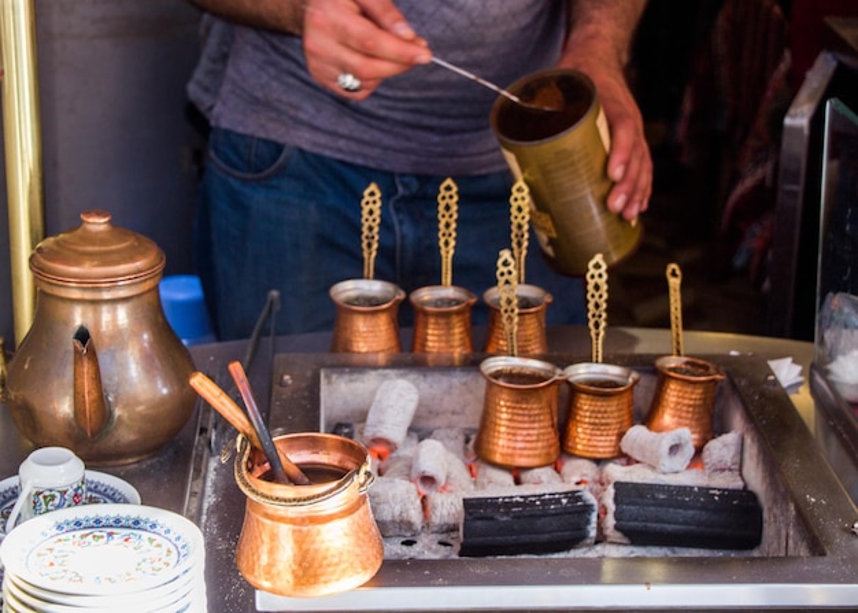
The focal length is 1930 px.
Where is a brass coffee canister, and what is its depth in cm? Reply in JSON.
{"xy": [565, 181], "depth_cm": 163.9}
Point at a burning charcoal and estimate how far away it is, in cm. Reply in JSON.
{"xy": [683, 516], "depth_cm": 148.1}
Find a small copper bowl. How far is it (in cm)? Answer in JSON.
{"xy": [309, 519], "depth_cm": 125.1}
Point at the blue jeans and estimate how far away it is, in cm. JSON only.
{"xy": [324, 246], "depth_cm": 202.5}
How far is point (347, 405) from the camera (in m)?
1.659
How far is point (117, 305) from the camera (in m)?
1.440
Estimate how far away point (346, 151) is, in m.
2.000
